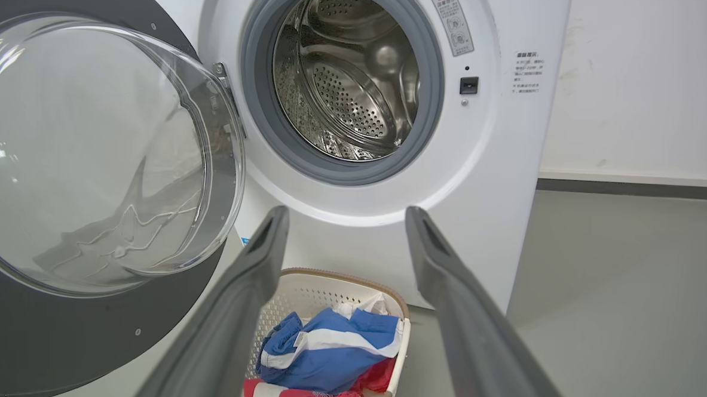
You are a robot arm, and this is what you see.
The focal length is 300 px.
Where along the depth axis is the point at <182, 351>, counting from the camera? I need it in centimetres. The depth is 6.0 centimetres.
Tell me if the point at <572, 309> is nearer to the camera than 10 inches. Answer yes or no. no
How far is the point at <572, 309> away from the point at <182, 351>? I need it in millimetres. 776 millimetres
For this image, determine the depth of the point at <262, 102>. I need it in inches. That's 21.0 inches.
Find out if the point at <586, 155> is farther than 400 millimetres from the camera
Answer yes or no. yes
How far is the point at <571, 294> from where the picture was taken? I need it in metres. Estimated at 0.654 metres.
